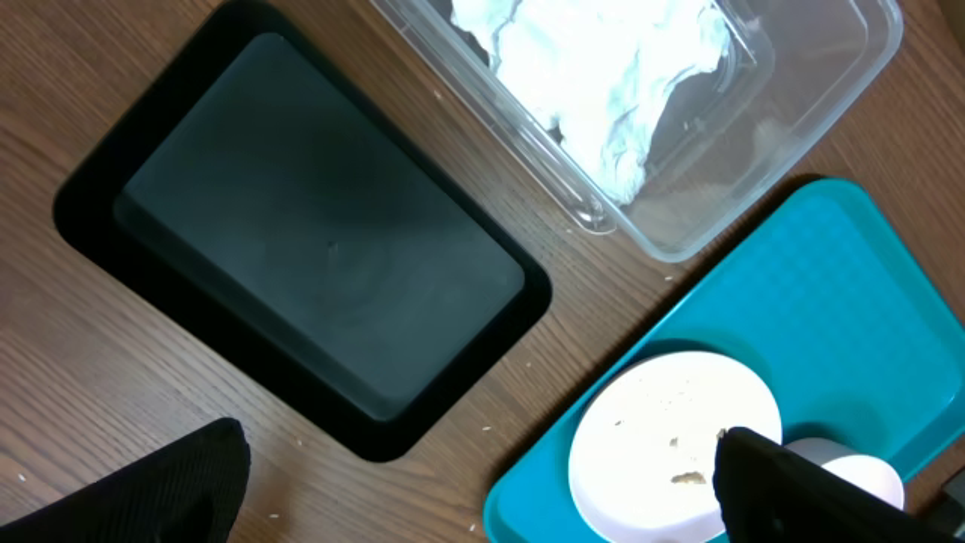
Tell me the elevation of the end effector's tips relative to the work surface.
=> about 10.6 inches
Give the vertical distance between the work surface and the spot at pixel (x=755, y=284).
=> about 0.0 inches
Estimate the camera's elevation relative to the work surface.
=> about 13.9 inches
